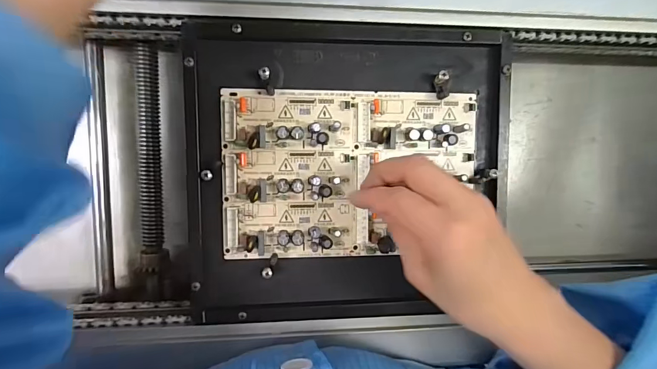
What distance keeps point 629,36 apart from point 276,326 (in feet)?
1.297

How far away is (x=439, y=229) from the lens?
0.210 m

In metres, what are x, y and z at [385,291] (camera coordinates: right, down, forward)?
(0.049, 0.092, 0.324)

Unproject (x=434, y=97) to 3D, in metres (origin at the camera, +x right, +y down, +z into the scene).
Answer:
(0.088, -0.072, 0.311)

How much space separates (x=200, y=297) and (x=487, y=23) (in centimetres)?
31.8

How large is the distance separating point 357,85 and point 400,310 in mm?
193

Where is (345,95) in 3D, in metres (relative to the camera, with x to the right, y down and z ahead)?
(0.014, -0.072, 0.305)

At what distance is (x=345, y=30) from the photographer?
11.87 inches

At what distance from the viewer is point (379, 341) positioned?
1.062 ft

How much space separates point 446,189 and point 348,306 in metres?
0.155

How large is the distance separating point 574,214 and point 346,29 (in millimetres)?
352

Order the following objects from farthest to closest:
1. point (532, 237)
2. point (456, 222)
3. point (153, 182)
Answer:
point (532, 237), point (153, 182), point (456, 222)

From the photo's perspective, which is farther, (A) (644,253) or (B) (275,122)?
(A) (644,253)

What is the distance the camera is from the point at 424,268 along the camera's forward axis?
0.230 m

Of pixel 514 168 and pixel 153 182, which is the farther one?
pixel 514 168

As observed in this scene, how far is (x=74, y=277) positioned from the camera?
40.1cm

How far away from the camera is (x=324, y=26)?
297mm

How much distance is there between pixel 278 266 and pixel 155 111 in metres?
0.192

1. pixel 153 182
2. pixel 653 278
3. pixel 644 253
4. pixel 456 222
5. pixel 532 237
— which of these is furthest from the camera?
pixel 644 253

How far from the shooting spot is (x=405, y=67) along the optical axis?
0.308 metres

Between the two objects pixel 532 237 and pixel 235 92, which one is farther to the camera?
pixel 532 237

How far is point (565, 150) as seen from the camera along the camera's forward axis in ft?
1.466

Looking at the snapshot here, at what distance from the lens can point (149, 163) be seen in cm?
36.2
